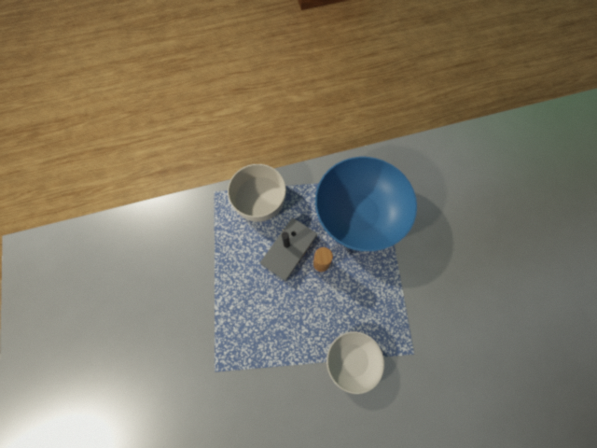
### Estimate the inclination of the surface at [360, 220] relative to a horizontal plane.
0 deg

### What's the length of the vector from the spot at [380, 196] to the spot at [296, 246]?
0.211 meters

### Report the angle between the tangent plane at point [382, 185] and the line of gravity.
47 deg

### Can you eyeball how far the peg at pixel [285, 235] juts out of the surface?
0.069 meters

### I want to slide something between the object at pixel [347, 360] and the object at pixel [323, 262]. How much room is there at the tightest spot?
0.120 meters

